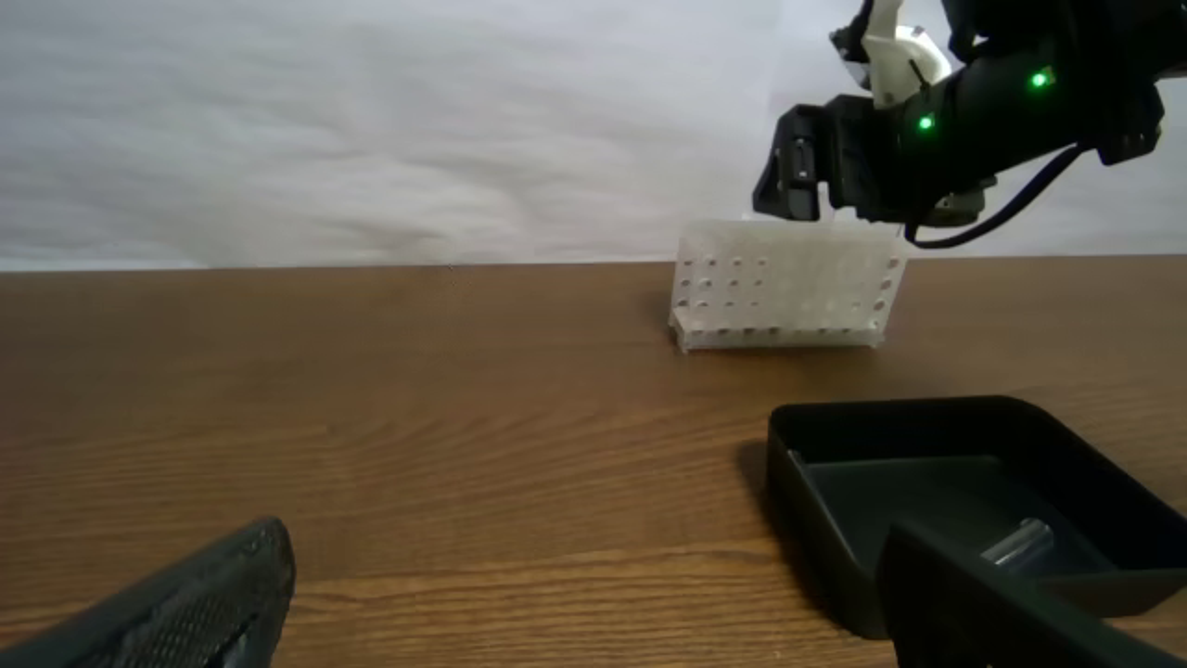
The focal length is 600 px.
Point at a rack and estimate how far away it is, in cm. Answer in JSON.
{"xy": [789, 299], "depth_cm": 49.2}
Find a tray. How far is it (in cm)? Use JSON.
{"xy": [816, 501], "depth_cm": 30.1}
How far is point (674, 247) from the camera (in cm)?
65.5
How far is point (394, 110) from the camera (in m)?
0.55
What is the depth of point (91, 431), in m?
0.38
